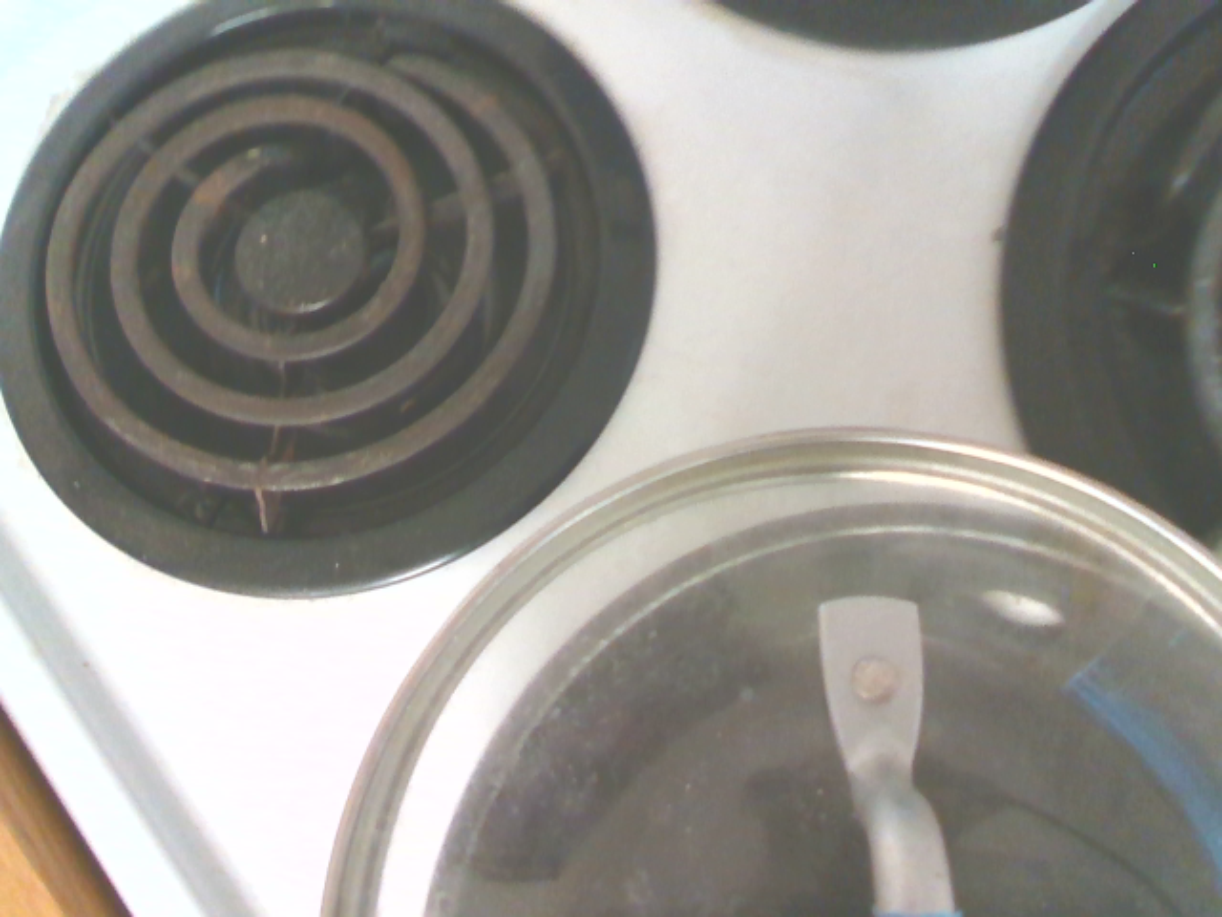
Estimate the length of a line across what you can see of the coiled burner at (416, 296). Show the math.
Actual size ≈ 16.1 cm
Edges: (44, 296), (648, 296)
Size in the image = 648 - 44 = 604 px
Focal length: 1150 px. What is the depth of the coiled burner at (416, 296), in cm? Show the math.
Distance from the camera = focal length × actual size / size in the image = 1150 × 16.1 / 604 = 30.7 cm
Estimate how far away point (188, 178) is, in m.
0.319
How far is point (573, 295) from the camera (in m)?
0.303
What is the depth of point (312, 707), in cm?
28.8
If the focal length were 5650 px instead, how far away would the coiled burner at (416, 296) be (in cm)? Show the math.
Distance from the camera = focal length × actual size / size in the image = 5650 × 16.1 / 604 = 150.6 cm
